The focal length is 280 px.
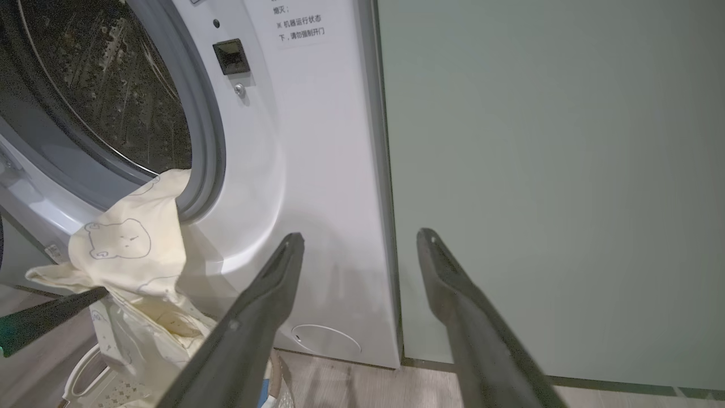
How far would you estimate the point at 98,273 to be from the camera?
10.89 inches

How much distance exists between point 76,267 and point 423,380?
0.494 meters

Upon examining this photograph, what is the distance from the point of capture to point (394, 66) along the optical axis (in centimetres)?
16.2

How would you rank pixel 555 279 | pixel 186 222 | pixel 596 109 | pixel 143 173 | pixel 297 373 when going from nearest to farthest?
1. pixel 596 109
2. pixel 555 279
3. pixel 186 222
4. pixel 143 173
5. pixel 297 373

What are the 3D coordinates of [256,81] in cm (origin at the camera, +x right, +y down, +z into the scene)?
(-7.7, -9.0, 20.4)

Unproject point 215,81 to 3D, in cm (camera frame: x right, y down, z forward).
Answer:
(-11.2, -9.4, 21.3)

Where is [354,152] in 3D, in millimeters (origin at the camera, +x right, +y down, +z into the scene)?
(-4, -37, 204)

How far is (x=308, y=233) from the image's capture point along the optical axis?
0.271 meters

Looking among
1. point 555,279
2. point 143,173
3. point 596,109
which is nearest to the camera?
point 596,109

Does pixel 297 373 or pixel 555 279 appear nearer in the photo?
pixel 555 279

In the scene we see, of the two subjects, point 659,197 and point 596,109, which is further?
point 659,197

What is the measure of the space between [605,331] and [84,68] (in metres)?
0.797

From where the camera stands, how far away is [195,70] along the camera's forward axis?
0.212 meters

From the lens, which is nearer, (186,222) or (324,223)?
(324,223)

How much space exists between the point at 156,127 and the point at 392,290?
55.5 centimetres

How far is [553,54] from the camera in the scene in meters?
0.142

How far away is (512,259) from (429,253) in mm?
189

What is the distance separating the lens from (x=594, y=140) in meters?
0.164

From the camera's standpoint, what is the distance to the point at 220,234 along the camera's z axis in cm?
33.9

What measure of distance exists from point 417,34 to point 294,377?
534mm

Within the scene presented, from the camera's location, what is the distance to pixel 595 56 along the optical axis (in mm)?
139

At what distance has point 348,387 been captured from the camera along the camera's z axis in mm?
455

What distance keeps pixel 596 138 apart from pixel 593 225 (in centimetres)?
7.5
